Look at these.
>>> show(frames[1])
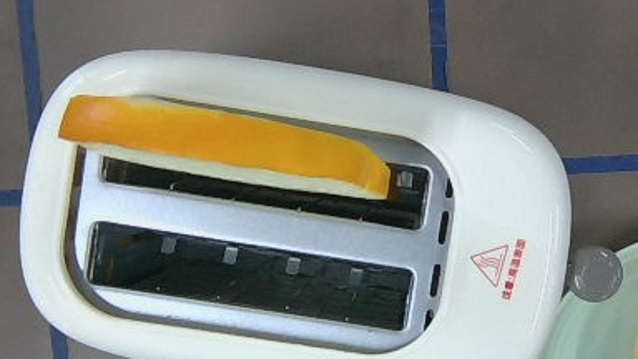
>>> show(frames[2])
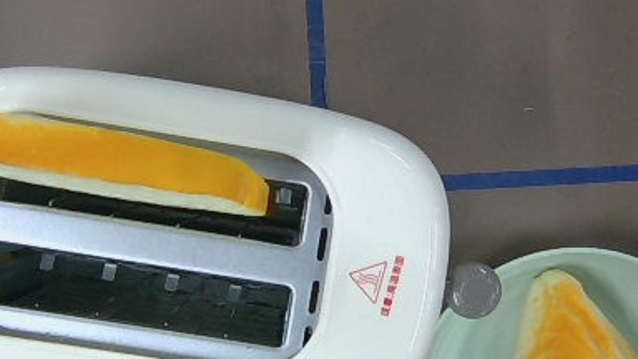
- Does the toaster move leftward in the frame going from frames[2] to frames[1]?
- No.
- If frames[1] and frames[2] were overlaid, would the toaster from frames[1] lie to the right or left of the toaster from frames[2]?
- Right.
